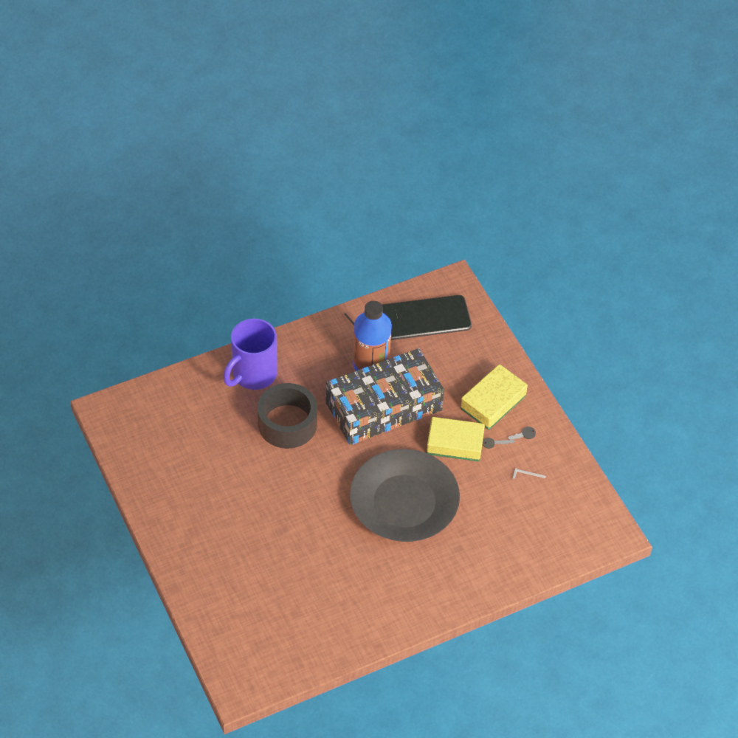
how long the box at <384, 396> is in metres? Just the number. 0.18
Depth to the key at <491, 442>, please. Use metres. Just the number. 3.14
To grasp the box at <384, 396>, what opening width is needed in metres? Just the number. 0.11
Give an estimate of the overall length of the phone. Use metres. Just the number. 0.13
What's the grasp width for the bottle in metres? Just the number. 0.06
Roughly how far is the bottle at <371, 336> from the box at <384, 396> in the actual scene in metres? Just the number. 0.10
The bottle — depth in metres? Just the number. 3.12
